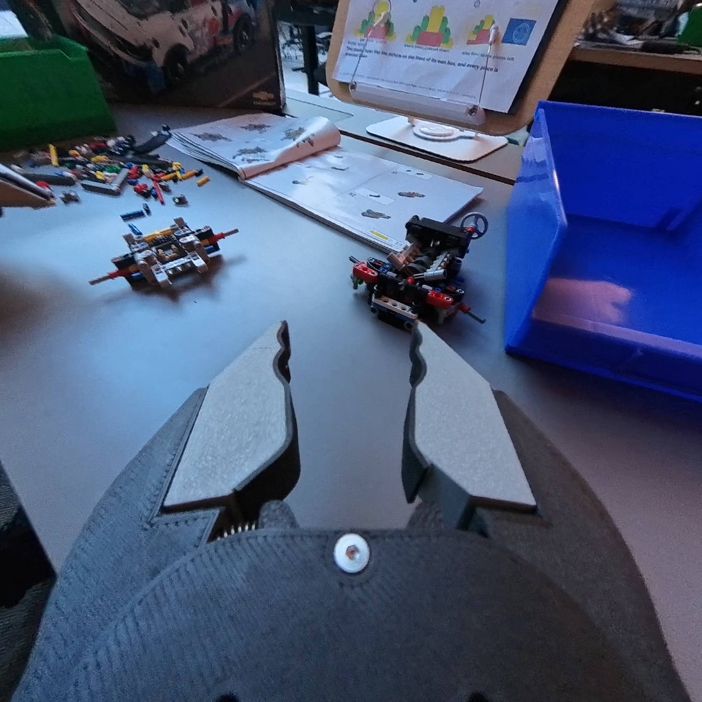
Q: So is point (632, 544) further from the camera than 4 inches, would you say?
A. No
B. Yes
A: B
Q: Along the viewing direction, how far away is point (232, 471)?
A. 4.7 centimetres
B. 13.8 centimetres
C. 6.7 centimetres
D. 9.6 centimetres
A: C
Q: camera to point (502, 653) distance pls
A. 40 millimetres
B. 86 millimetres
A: A
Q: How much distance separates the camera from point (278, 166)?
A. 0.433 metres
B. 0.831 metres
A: A
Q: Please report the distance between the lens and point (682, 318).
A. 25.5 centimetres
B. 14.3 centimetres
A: A
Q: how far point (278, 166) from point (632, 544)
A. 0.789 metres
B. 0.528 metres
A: B
